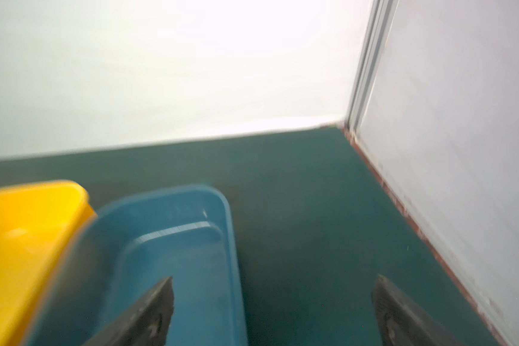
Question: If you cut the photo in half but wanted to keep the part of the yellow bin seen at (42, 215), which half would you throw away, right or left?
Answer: right

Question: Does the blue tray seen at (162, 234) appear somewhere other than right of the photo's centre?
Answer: yes

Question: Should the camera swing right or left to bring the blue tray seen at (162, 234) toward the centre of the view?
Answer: left

